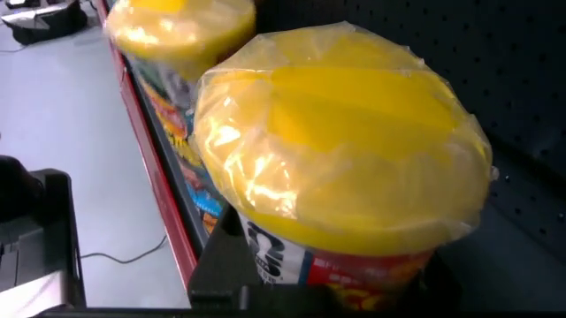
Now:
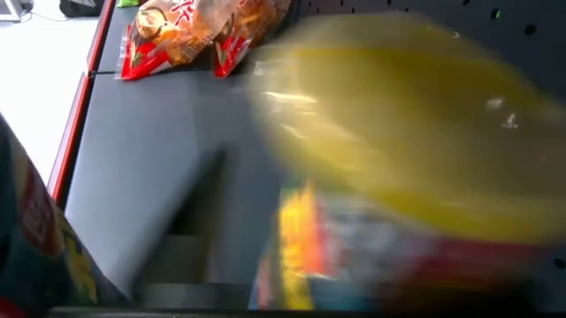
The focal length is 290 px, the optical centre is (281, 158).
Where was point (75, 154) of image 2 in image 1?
[151, 123]
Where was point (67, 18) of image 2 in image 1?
[23, 46]
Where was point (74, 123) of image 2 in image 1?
[137, 104]
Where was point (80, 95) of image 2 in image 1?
[130, 85]
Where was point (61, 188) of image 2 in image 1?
[154, 144]
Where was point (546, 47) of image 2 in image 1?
out of view
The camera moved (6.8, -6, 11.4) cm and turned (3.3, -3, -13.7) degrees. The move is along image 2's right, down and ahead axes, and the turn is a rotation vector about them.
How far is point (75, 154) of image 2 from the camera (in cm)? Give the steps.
Same point in image 1: (151, 123)
Lens distortion: small
With the camera's turn undone = (151, 123) rotated by (-3.3, 3, 13.7) degrees = (179, 113)
Shift in x = 179 - 75 = 104 px
Pixels from centre = 179 - 281 = -102 px
Depth = (focal length × move right - pixels from centre × move ahead) / shift = (290 × 6.8 - (-102) × 11.4) / 104 = (1972 - (-1162.8)) / 104 = 3134.8 / 104 = 30.1 cm
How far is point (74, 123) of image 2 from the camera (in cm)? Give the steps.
Same point in image 1: (137, 104)
Lens distortion: small
With the camera's turn undone = (137, 104) rotated by (-3.3, 3, 13.7) degrees = (171, 92)
Shift in x = 171 - 74 = 97 px
Pixels from centre = 171 - 281 = -110 px
Depth = (focal length × move right - pixels from centre × move ahead) / shift = (290 × 6.8 - (-110) × 11.4) / 97 = (1972 - (-1254)) / 97 = 3226 / 97 = 33.3 cm
